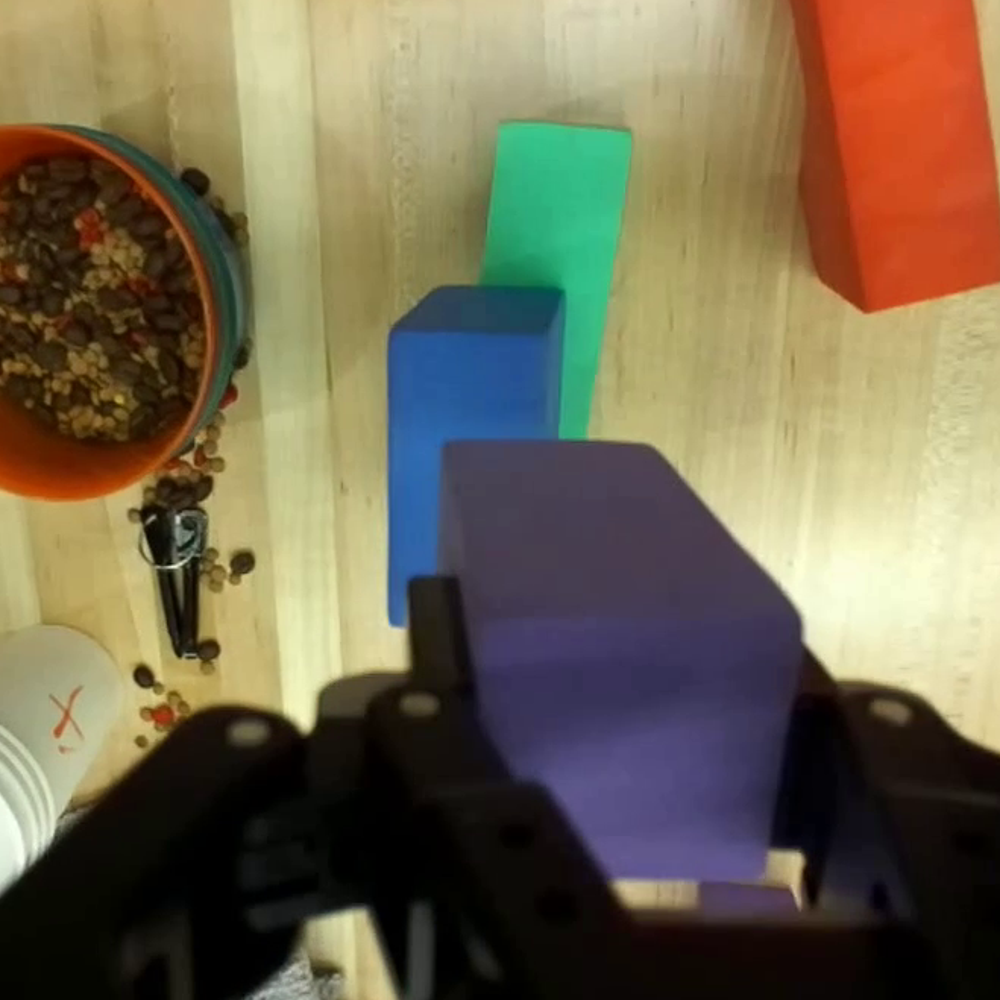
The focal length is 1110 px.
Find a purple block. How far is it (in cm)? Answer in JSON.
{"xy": [635, 625], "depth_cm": 12.6}
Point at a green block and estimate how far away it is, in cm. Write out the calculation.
Position in the image: (560, 163)
Edges: (483, 270), (611, 286)
Apparent size = √((611 − 483)² + (286 − 270)²) = 129 px
Physical size ≈ 3.6 cm
Distance from the camera = focal length × physical size / apparent size = 1110 × 3.6 / 129 = 31.0 cm
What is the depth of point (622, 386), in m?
0.396
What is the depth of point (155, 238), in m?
0.364
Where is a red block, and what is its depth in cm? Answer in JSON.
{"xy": [897, 155], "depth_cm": 28.7}
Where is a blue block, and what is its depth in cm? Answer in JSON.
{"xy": [480, 340], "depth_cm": 24.8}
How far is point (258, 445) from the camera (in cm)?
43.0
